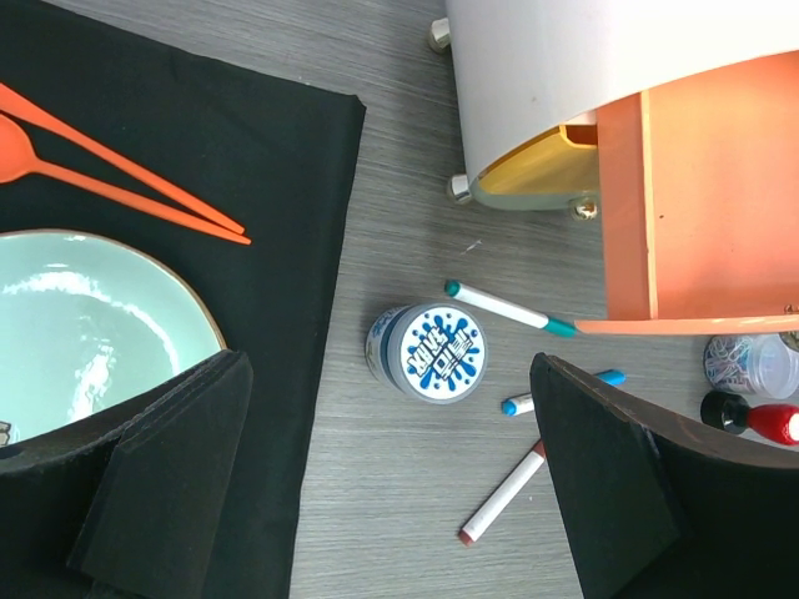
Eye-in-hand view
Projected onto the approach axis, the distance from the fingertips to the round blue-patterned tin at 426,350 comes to 91mm.
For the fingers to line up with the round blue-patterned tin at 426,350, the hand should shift 20mm right.
